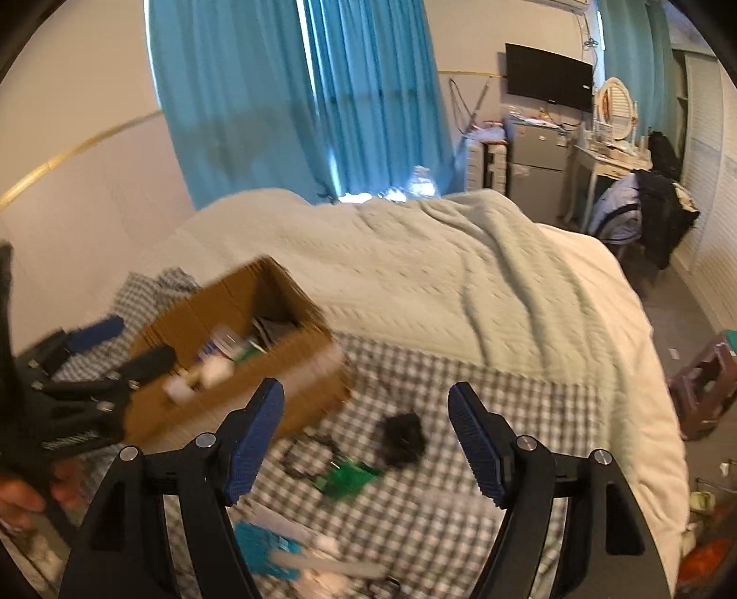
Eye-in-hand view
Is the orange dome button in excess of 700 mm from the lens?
can't see any orange dome button
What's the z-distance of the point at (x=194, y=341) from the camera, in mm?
374
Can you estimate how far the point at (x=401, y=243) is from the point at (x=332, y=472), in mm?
465
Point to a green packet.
(x=349, y=476)
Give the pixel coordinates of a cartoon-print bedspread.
can't see any cartoon-print bedspread
